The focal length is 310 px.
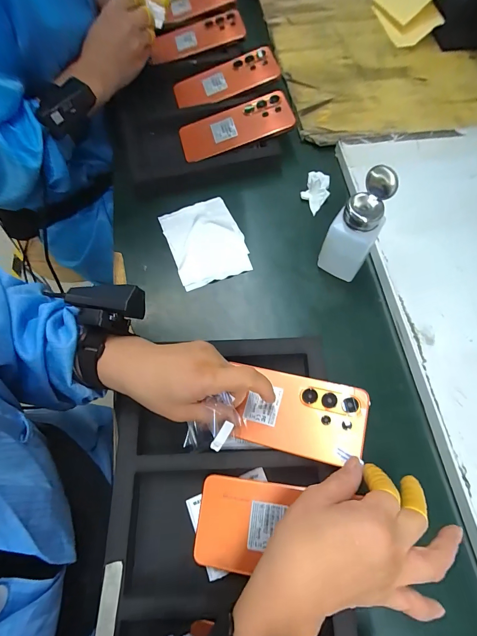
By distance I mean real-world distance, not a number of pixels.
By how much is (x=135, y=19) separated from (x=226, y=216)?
260 mm

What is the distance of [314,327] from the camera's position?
38.2cm

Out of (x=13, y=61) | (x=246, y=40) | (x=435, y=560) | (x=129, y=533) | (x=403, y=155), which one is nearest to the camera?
(x=435, y=560)

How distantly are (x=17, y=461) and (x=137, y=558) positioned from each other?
13.9 cm

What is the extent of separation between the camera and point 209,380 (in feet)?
0.855

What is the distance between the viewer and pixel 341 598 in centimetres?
18.7

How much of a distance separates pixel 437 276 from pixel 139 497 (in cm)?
43.0

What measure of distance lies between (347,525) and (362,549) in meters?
0.015

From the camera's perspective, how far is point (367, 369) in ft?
1.138

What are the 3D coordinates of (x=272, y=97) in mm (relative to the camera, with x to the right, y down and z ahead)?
(54, -329, 488)

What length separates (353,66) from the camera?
57.4cm

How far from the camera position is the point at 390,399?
329 millimetres

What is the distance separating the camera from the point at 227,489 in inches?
11.40

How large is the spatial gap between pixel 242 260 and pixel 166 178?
163mm

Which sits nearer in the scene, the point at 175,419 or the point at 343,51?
the point at 175,419

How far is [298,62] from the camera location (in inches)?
22.86

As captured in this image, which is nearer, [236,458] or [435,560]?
[435,560]

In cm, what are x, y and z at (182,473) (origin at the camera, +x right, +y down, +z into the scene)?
(-5.7, 16.3, 30.8)

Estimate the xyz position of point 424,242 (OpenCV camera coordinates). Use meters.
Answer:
(0.251, -0.097, 0.405)

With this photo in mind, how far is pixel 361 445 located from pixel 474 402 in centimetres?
14.6

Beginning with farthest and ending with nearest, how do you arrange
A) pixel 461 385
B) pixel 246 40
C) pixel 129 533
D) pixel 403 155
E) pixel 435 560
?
pixel 246 40 > pixel 403 155 > pixel 461 385 > pixel 129 533 > pixel 435 560

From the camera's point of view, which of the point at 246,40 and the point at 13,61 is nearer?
the point at 13,61

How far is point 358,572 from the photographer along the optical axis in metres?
0.185
